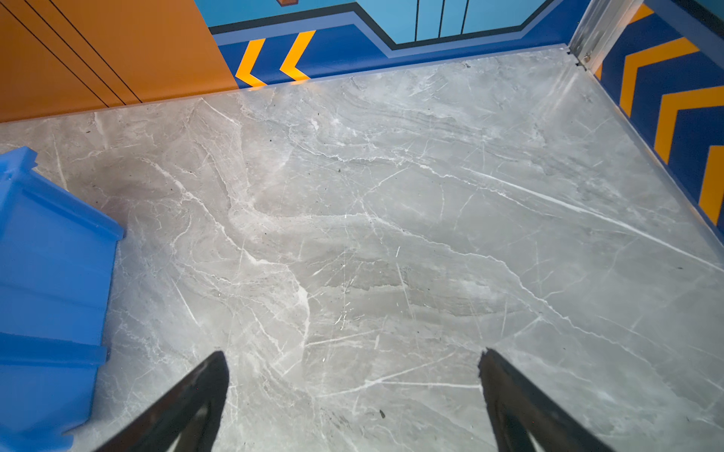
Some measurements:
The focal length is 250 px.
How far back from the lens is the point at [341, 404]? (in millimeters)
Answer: 208
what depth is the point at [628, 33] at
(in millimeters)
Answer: 354
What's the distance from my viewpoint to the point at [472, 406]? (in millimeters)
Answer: 196
